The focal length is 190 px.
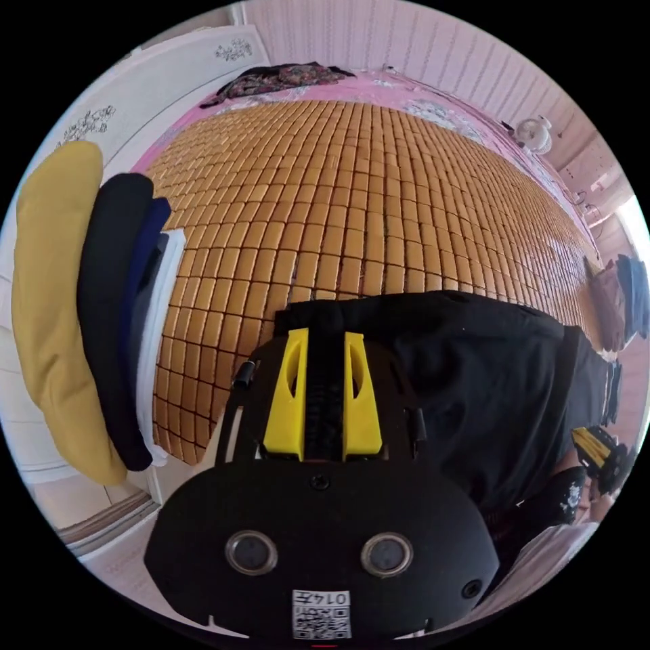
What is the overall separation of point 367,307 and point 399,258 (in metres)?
0.073

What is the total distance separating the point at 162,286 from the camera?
17.3 cm

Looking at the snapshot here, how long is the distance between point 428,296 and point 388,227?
0.100 metres

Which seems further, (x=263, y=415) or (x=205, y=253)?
(x=205, y=253)

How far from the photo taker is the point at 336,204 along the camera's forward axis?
8.48 inches

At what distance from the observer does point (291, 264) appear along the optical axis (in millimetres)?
200

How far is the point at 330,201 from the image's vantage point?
217 millimetres

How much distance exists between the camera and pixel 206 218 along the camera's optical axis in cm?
21.4

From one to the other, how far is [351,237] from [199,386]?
0.797ft

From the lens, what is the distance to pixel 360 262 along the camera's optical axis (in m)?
0.201

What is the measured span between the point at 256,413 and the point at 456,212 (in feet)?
1.133

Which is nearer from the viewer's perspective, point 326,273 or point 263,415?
point 263,415

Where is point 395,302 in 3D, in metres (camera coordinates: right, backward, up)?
(0.068, -0.186, 0.028)

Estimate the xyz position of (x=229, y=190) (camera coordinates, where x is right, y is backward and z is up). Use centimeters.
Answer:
(-15.1, -22.3, 21.4)

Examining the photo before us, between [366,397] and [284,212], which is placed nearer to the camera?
[366,397]

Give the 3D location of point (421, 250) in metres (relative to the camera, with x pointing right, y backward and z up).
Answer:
(0.114, -0.205, 0.097)

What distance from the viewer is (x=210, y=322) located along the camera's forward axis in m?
0.190

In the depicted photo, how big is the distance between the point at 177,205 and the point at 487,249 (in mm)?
508

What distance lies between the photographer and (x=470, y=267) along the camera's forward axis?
205mm

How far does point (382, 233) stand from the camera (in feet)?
0.683

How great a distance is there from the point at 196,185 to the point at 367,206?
0.302 m
